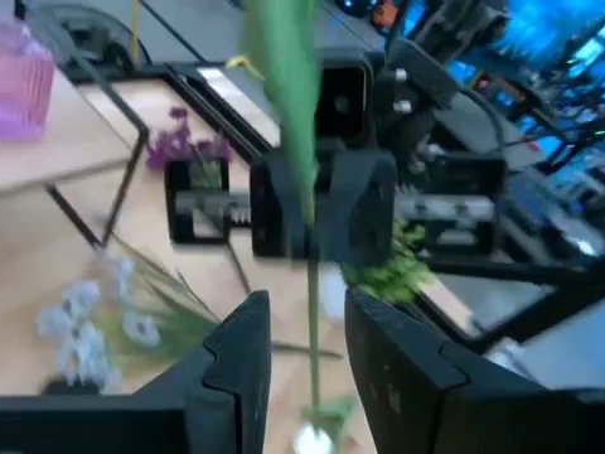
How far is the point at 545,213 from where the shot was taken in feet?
3.941

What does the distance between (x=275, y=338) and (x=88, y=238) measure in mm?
256

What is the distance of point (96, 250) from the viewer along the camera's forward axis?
0.449 m

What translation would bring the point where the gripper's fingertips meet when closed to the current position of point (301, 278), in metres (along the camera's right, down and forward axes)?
(-0.002, 0.057, 0.510)

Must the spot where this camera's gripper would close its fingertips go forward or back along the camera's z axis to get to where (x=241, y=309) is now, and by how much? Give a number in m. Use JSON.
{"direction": "back", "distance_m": 0.018}

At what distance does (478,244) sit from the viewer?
0.233 meters

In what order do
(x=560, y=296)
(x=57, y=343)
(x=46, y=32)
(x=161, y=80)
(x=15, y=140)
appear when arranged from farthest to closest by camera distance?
(x=46, y=32) > (x=161, y=80) > (x=560, y=296) > (x=57, y=343) > (x=15, y=140)

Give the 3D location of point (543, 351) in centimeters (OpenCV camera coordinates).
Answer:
(149.8, 77.6, 265.8)

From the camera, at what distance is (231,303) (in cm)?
51.3

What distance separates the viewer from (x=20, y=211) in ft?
1.397

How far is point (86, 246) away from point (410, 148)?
1.191ft

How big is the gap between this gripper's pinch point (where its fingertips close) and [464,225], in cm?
15.3

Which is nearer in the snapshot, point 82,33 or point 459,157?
point 459,157

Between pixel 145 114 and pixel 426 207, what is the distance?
0.574 m

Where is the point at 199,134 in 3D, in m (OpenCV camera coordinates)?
(-0.181, -0.163, 0.705)

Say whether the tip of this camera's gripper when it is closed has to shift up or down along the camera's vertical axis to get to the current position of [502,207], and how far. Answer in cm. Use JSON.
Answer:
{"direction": "up", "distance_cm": 3.1}

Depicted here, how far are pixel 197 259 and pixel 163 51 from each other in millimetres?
2495

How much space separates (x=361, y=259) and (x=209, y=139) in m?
0.581

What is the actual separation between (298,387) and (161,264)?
222 mm

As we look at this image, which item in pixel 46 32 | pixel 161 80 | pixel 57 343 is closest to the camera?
pixel 57 343

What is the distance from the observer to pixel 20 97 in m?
0.281

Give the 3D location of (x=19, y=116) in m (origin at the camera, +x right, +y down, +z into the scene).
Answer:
(-0.216, -0.084, 0.292)

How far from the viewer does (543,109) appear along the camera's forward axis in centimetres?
302.5

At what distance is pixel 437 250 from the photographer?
0.239 meters

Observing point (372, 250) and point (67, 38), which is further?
point (67, 38)

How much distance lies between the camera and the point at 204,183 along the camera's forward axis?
0.799 ft
